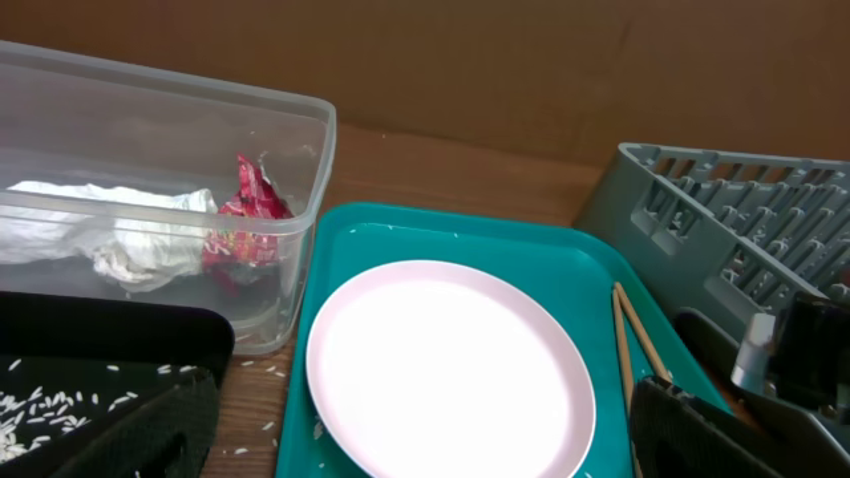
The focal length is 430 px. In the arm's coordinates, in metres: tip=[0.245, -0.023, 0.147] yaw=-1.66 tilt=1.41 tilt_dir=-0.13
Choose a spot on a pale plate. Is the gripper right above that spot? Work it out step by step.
Pale plate: at (452, 365)
Spot straight below the gripper: below the picture
Offset right in the picture ≈ 0.055 m
Offset up in the picture ≈ 0.130 m
Picture right, in the arm's axes = (cos(yaw), sin(yaw)) = (cos(-1.66), sin(-1.66)) = (-0.089, -0.996)
Picture up, in the arm's axes = (-sin(yaw), cos(yaw)) = (0.996, -0.089)
Move = offset right · picture right + offset up · picture up = 0.055 · (-0.089, -0.996) + 0.130 · (0.996, -0.089) = (0.125, -0.066) m
Goal = tip + move = (0.245, -0.023) + (0.125, -0.066) = (0.370, -0.089) m
Length of the move = √(0.125² + (-0.066)²) = 0.141 m
Lined up (within 0.02 m)? 0.141 ≥ 0.02, so no
